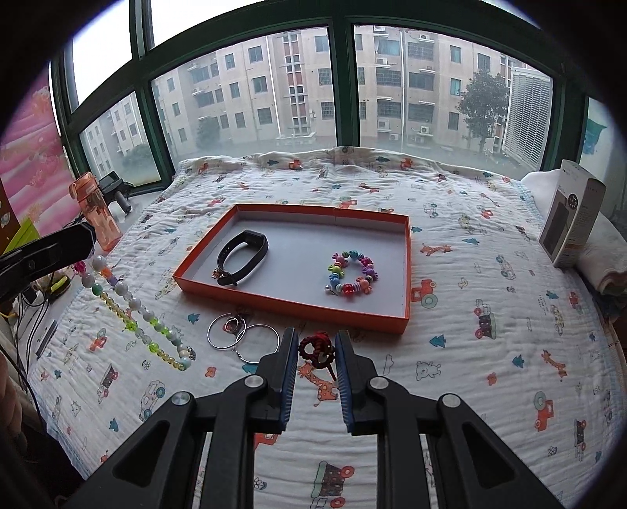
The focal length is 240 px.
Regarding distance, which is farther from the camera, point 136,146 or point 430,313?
point 136,146

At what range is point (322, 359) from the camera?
0.125m

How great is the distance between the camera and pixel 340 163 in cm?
53.2

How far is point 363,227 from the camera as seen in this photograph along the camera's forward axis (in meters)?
0.372

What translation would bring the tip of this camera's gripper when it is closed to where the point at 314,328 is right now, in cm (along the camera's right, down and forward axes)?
(-0.2, 2.5, 12.4)

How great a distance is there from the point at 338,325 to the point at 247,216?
27.6cm

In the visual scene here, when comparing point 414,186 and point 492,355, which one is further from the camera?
point 414,186

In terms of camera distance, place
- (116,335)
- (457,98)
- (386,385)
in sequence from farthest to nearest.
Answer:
(457,98), (116,335), (386,385)

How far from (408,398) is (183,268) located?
13.03 inches

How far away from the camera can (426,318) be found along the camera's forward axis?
0.806 feet

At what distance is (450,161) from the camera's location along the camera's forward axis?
1.687ft

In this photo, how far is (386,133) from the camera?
20.11 inches

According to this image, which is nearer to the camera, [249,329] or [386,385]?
[386,385]

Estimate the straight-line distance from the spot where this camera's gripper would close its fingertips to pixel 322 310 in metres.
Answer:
0.108

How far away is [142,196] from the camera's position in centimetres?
70.8

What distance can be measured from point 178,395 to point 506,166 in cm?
78.0

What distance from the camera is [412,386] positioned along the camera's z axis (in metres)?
0.193

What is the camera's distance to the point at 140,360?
8.98 inches

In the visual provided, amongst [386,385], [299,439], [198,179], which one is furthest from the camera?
[198,179]

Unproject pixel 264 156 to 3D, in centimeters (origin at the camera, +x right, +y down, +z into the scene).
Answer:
(-13.4, -30.6, 58.0)

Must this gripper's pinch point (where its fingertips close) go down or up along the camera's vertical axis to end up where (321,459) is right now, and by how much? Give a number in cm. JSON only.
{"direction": "down", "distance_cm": 11.9}

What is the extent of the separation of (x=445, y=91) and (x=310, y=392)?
2.151 feet

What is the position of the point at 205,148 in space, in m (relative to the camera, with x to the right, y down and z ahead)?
(-0.339, -0.380, 0.624)

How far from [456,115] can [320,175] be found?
38.8 cm

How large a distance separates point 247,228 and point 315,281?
0.179 metres

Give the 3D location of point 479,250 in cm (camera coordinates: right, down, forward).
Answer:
(25.7, -3.2, 31.4)

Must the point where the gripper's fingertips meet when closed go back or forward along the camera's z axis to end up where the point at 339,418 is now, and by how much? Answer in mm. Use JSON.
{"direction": "forward", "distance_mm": 52}
